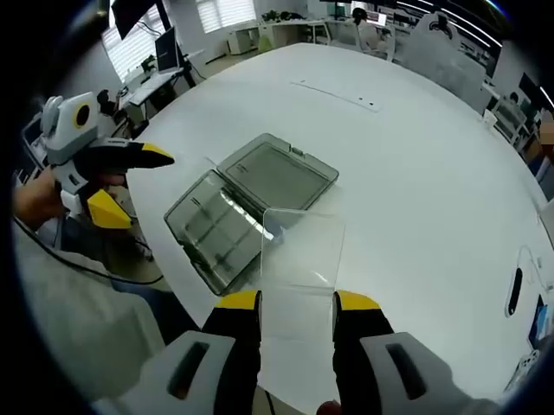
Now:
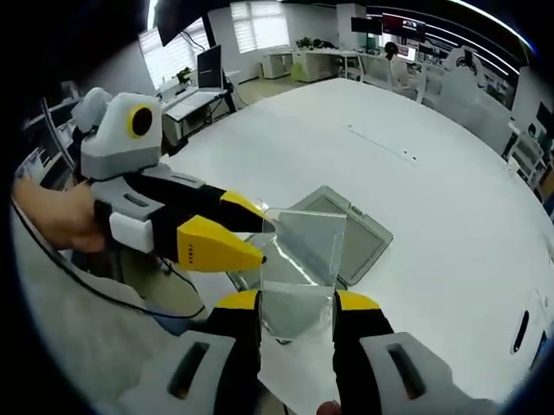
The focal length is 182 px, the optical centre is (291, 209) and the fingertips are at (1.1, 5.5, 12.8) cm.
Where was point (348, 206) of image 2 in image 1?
[289, 148]
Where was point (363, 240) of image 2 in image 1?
[304, 180]
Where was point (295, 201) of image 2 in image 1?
[233, 150]
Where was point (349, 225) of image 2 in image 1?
[291, 168]
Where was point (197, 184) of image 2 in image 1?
[125, 143]
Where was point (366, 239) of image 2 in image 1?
[309, 180]
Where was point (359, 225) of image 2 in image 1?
[301, 165]
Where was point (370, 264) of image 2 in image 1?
[311, 202]
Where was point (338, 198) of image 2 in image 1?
[278, 143]
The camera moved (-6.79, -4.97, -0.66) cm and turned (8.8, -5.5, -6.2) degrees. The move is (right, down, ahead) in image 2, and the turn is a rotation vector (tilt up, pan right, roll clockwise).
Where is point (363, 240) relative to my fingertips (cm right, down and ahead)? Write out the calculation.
In image 1: (304, 180)
Lens distortion: too large to triangulate
Depth by eye: about 28.4 cm
Right of the camera: about 11.9 cm
Down from the camera: about 5.2 cm
From the fingertips = (right, down, depth) - fingertips = (11.9, 5.2, 28.4) - (1.1, 5.5, 12.8) = (10.8, -0.3, 15.6) cm
Between the fingers? no
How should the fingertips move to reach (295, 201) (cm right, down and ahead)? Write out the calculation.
In image 1: (233, 150)
Lens distortion: too large to triangulate
Depth by eye: about 37.4 cm
Right of the camera: about 0.9 cm
Down from the camera: about -1.8 cm
From the fingertips = (right, down, depth) - fingertips = (0.9, -1.8, 37.4) - (1.1, 5.5, 12.8) = (-0.2, -7.3, 24.6) cm
Between the fingers? no
